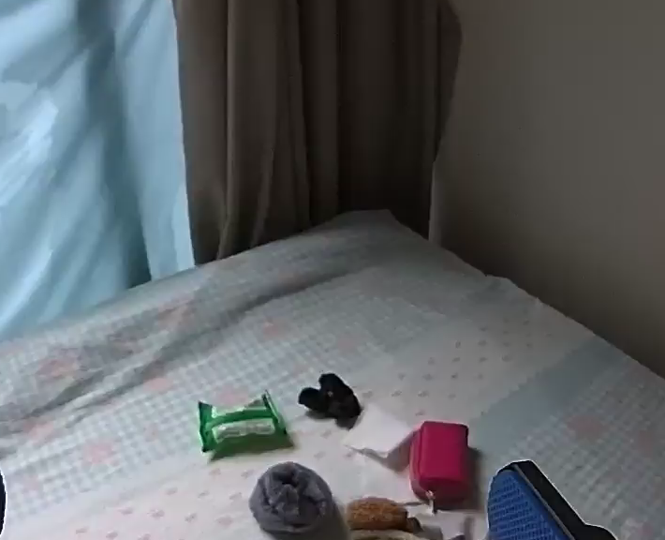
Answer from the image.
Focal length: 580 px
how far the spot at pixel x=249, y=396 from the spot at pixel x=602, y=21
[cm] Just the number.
83.4

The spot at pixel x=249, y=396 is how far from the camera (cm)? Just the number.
78.3

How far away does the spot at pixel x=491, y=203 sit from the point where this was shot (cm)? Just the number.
119.6

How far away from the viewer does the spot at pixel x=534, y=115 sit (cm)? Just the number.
103.2

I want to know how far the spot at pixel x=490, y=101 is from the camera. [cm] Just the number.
111.0

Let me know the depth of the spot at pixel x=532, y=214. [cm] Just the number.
111.3

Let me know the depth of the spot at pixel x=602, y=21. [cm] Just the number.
84.0

